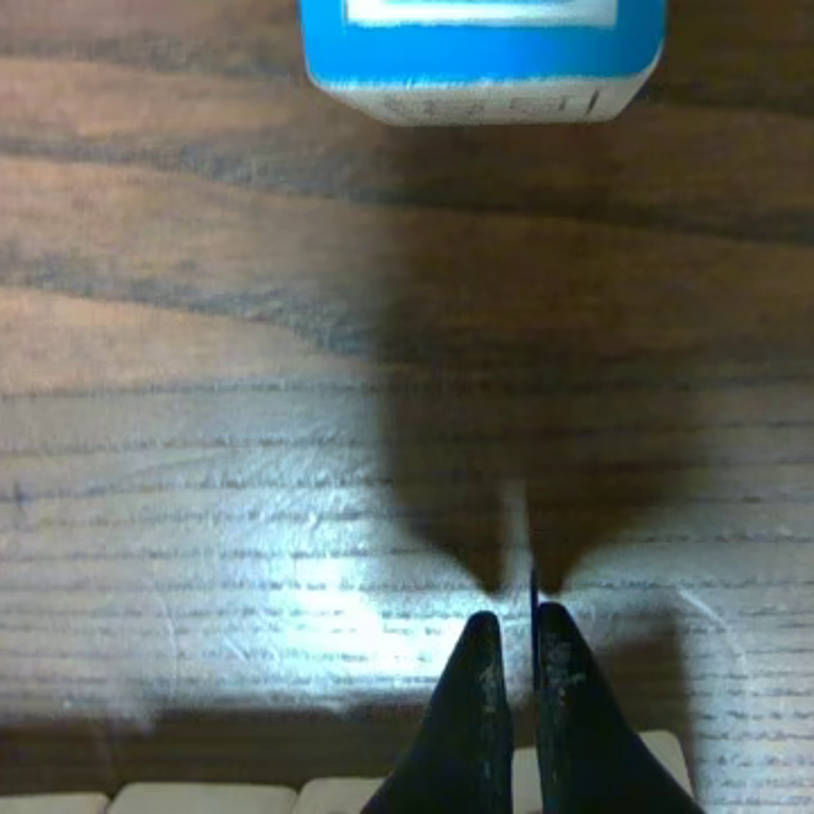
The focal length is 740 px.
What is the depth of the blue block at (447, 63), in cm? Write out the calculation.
Physical size ≈ 2.9 cm
Edge pixels: (306, 63), (656, 63)
Apparent size = 656 - 306 = 350 px
Depth = focal length · physical size / apparent size = 740 · 2.9 / 350 = 6.1 cm
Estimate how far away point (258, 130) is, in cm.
9.3
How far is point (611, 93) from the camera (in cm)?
6.9
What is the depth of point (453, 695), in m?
0.074
